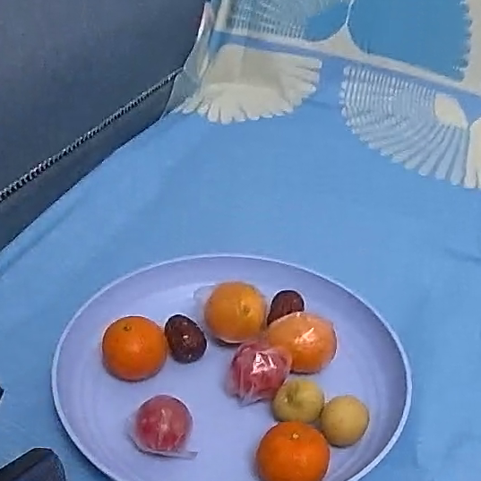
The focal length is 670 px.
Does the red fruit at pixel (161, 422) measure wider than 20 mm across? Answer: Yes.
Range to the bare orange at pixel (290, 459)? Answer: 319 mm.
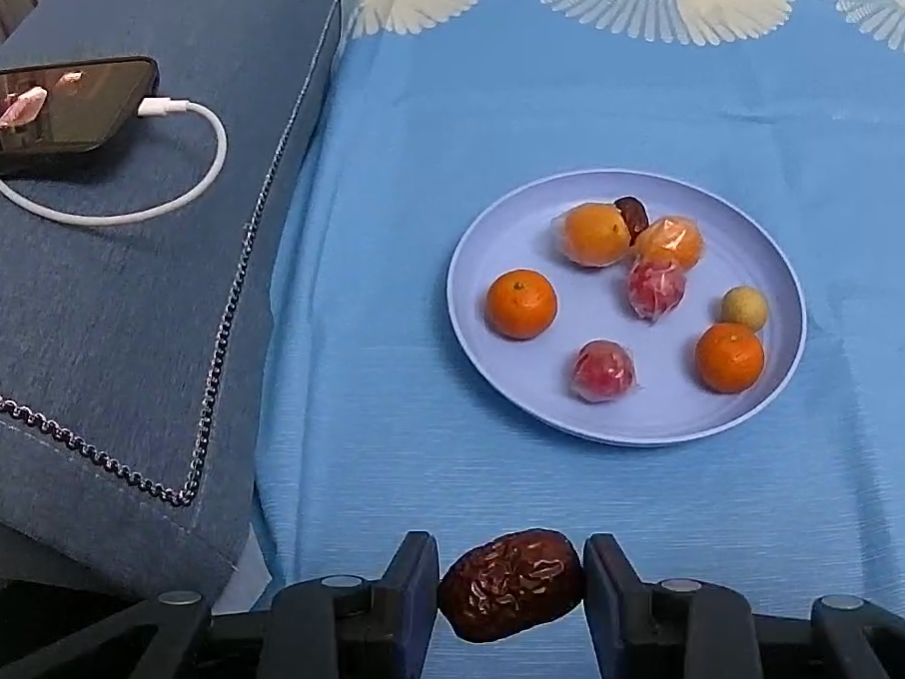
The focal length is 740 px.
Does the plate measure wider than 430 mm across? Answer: No.
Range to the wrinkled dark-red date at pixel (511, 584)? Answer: 136 mm.
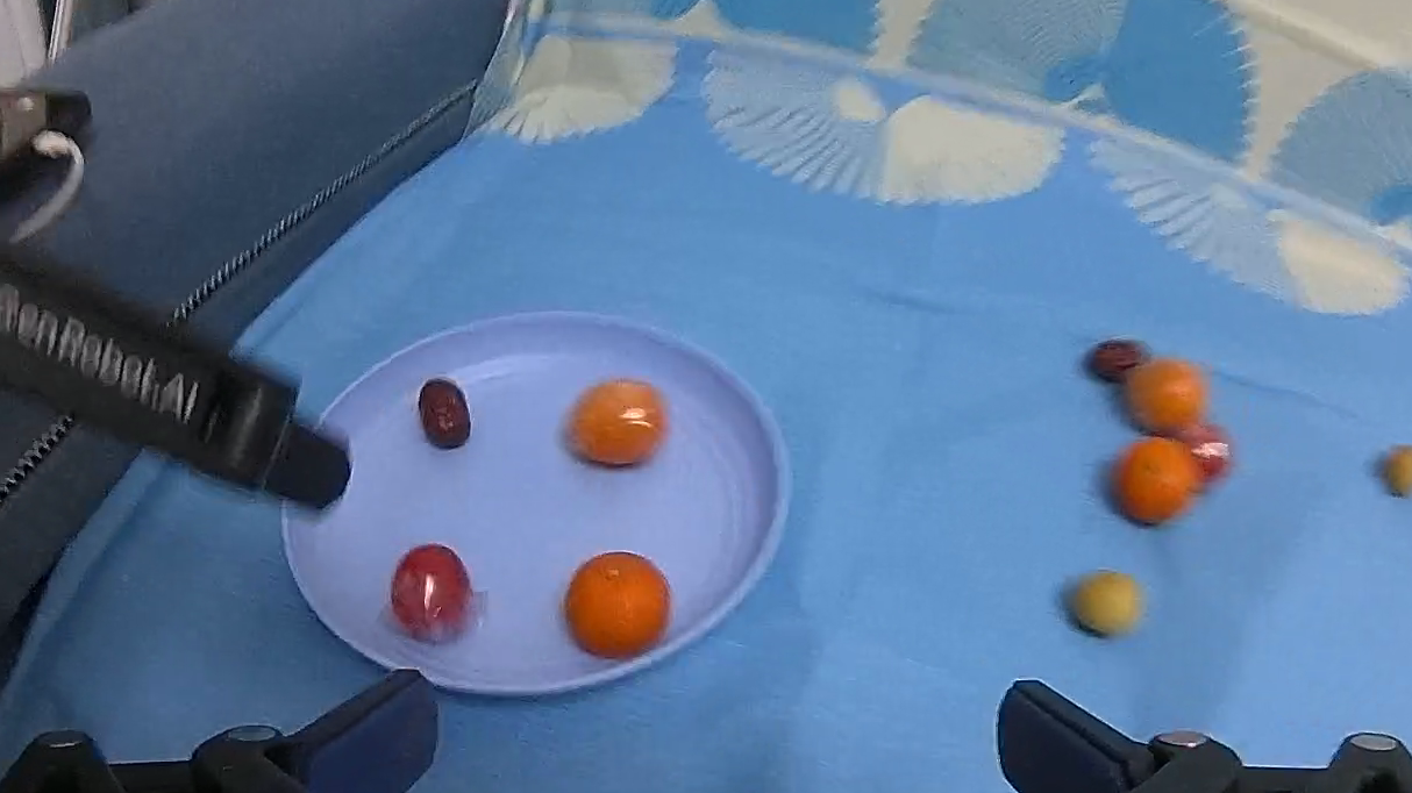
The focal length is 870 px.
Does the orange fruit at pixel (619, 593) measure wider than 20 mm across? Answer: Yes.
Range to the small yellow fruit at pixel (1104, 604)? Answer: 304 mm.
